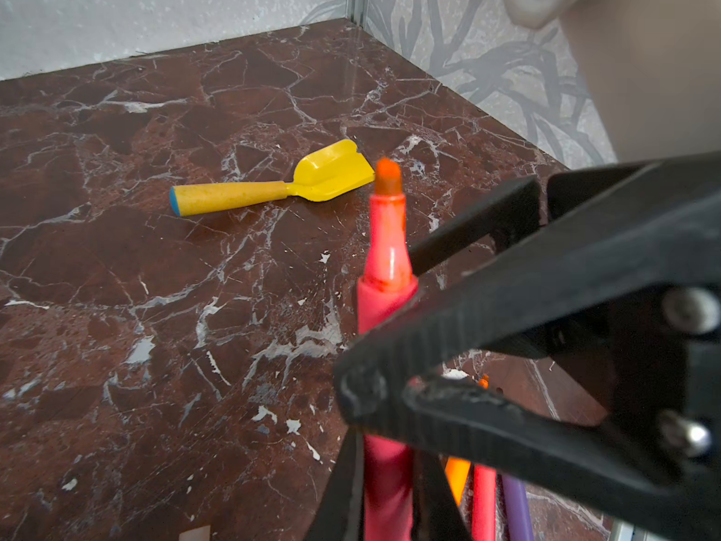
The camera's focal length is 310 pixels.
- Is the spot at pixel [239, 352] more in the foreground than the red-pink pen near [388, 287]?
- no
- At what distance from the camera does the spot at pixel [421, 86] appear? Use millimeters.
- 531 mm, roughly.
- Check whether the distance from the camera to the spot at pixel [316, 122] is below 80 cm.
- yes
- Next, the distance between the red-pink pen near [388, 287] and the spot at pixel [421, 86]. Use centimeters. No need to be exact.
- roughly 56 cm
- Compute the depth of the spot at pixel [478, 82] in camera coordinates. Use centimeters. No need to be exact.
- 58 cm from the camera.
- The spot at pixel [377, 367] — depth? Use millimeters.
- 63 mm or so.
